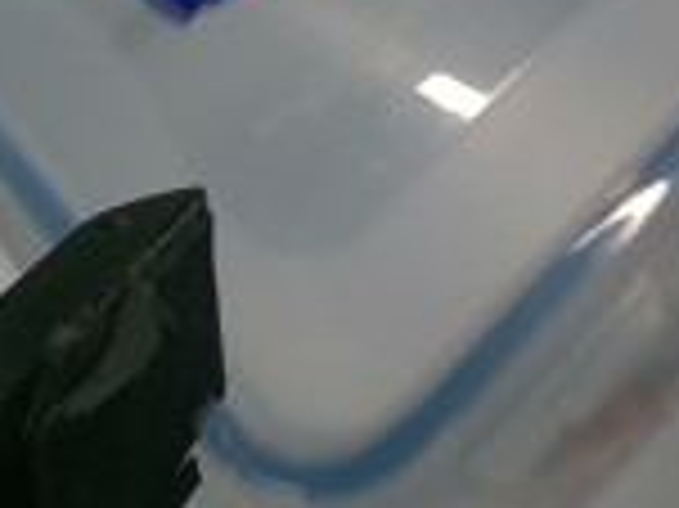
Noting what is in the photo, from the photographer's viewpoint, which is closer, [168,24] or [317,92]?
[317,92]

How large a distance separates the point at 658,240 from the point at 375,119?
0.133 feet

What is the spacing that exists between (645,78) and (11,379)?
7.8cm

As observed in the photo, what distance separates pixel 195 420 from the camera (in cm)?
9.4

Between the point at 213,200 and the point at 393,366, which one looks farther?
the point at 213,200

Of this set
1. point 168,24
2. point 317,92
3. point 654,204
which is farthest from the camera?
point 168,24

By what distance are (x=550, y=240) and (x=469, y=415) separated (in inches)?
0.85

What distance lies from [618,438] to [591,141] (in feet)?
0.230

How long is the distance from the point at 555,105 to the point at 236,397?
0.169 feet

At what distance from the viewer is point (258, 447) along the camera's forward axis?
0.114m

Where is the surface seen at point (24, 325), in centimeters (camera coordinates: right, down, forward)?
(-2.2, 0.5, 7.7)

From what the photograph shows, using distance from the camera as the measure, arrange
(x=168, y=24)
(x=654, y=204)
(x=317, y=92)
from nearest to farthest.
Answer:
(x=654, y=204) → (x=317, y=92) → (x=168, y=24)

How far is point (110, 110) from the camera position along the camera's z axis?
152 millimetres

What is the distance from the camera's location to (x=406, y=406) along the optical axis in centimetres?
10.8

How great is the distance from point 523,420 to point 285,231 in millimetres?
38

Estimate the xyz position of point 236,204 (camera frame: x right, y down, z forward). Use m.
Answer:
(-0.013, -0.007, 0.132)

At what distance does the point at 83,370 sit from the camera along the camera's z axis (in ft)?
0.248

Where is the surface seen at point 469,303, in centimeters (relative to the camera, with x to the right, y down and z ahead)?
(1.5, 0.6, 11.0)

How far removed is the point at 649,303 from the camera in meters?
0.115

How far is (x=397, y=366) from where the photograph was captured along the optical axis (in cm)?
11.1

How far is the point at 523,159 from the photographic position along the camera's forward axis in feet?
0.378

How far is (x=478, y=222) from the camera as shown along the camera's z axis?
114 mm

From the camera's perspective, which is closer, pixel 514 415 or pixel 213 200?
pixel 514 415
